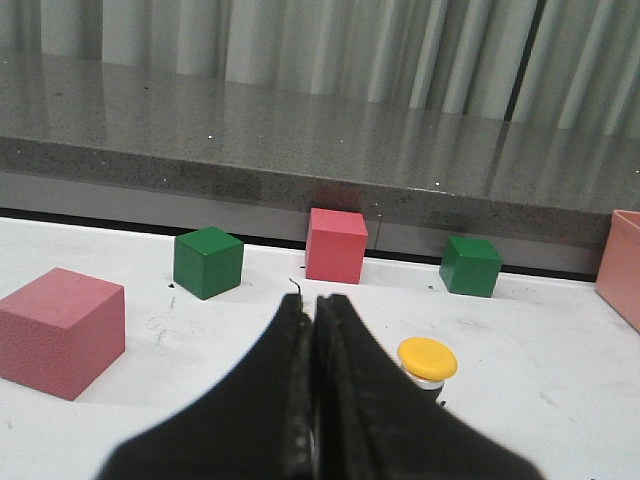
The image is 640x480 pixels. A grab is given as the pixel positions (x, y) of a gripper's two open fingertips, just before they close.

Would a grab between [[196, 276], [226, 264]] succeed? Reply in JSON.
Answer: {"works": false, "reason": "too_narrow"}

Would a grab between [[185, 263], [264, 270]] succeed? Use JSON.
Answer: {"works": false, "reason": "finger_hits_object"}

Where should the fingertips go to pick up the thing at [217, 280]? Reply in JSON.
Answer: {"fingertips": [[166, 265], [246, 274]]}

